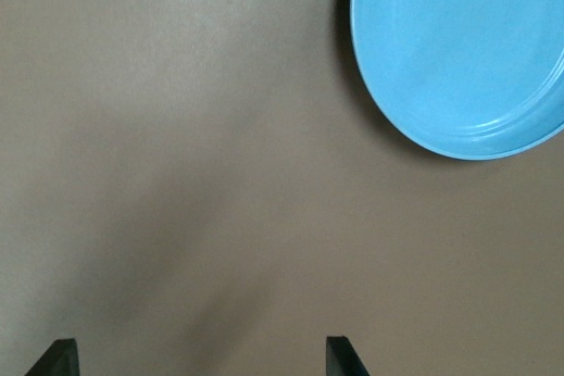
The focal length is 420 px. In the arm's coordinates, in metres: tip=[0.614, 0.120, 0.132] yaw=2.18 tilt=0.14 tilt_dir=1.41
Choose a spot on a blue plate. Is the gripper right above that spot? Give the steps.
Blue plate: pixel (463, 36)
Spot straight below the gripper: (193, 235)
Offset right in the image ≈ 0.189 m
Offset up in the image ≈ 0.134 m
Image right, in the arm's axes = (cos(yaw), sin(yaw)) = (cos(2.18), sin(2.18)) = (-0.572, 0.820)
Image up, in the arm's axes = (-sin(yaw), cos(yaw)) = (-0.820, -0.572)
Move = offset right * image right + offset up * image up = 0.189 * (-0.572, 0.820) + 0.134 * (-0.820, -0.572) = (-0.218, 0.078) m
New position = tip + move = (0.614, 0.120) + (-0.218, 0.078) = (0.396, 0.198) m
Length of the move = sqrt((-0.218)^2 + 0.078^2) = 0.232 m
Lined up (within 0.02 m)? 0.232 >= 0.02, so no
